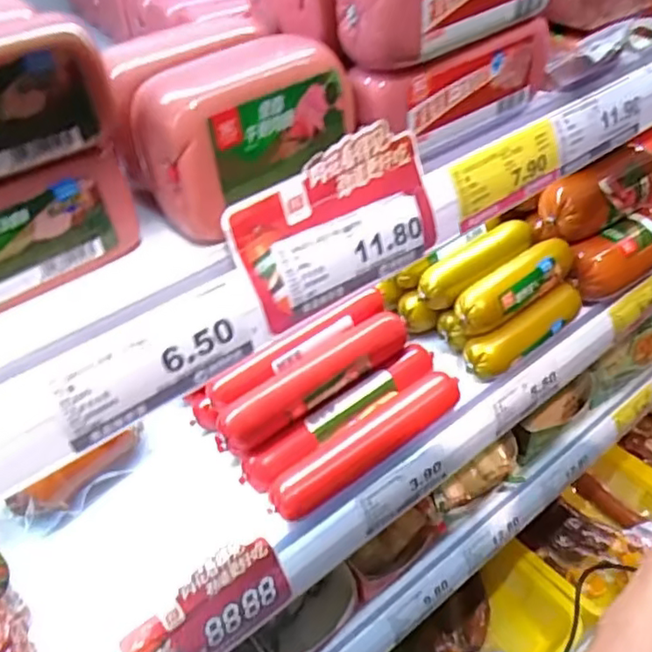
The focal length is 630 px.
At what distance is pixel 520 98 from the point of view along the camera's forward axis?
1.240 feet

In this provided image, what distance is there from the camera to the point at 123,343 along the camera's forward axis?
0.267 m

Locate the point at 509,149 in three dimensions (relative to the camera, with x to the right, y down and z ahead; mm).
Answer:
(109, -104, 372)

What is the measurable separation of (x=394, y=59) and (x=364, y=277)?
0.349ft

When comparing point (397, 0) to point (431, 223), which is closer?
point (397, 0)

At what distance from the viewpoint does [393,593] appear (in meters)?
0.677

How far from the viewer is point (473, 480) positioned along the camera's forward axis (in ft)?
2.370

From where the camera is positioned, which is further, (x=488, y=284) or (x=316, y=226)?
(x=488, y=284)

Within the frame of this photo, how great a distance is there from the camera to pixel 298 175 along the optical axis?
298 millimetres

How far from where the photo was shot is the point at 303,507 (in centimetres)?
46.0

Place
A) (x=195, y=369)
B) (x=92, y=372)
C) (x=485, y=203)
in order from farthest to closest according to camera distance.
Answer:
1. (x=485, y=203)
2. (x=195, y=369)
3. (x=92, y=372)

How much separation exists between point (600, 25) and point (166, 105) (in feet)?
0.924

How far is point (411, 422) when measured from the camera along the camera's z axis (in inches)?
19.91

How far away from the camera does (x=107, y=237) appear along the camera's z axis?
0.951ft

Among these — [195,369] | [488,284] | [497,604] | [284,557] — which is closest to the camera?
[195,369]

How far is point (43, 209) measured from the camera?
0.266 m

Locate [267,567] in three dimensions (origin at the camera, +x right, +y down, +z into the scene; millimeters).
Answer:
(-41, 172, 448)

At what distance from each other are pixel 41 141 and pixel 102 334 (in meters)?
0.081

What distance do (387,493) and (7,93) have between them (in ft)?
1.252

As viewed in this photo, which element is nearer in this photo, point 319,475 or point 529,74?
point 529,74

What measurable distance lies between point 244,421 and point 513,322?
251 millimetres

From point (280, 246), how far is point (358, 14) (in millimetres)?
112

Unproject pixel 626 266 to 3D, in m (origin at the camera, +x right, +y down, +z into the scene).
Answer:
(0.285, -0.056, 0.599)
